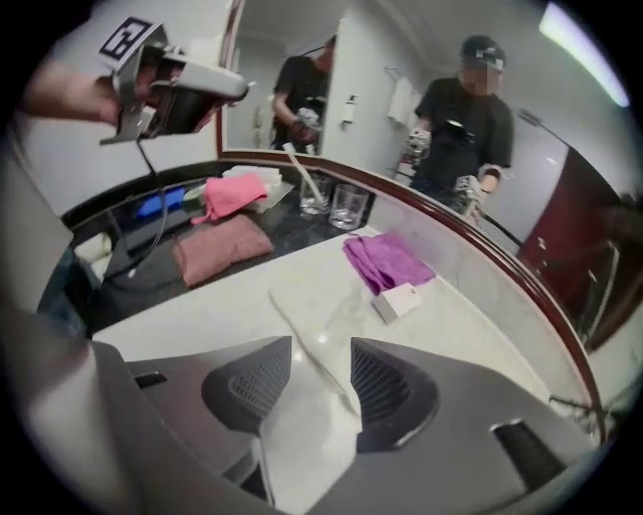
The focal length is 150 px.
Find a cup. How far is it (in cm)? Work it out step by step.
Position in the image: (349, 202)
Edge pixels: (333, 204), (363, 211)
Apparent span = √((363 - 333)² + (211 - 204)²) = 31 px
Real span ≈ 7.4 cm
Distance = focal length · real span / apparent span = 150 · 7.4 / 31 = 35.8 cm
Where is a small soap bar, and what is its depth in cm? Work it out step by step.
Position in the image: (398, 301)
Edge pixels: (390, 290), (405, 313)
Apparent span = √((405 - 390)² + (313 - 290)²) = 27 px
Real span ≈ 3.7 cm
Distance = focal length · real span / apparent span = 150 · 3.7 / 27 = 20.6 cm
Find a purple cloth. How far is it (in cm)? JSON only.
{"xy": [383, 260], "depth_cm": 28.2}
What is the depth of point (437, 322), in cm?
20.7
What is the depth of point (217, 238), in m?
0.24
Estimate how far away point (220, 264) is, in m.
0.20
